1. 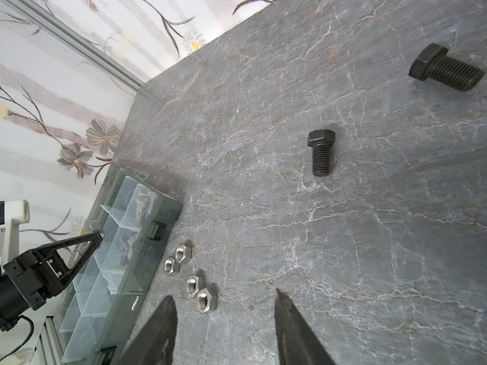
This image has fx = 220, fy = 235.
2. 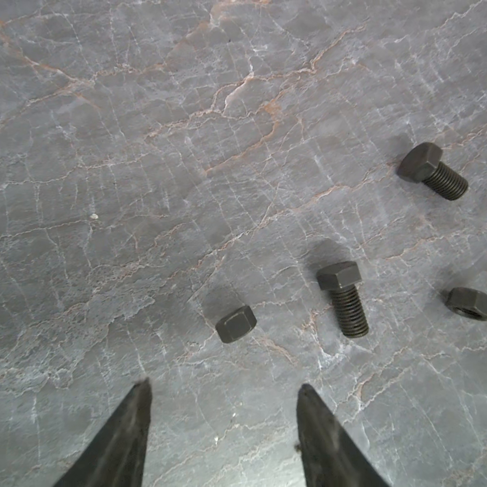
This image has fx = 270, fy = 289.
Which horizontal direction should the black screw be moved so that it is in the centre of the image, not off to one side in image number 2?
Left.
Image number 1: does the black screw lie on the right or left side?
Right.
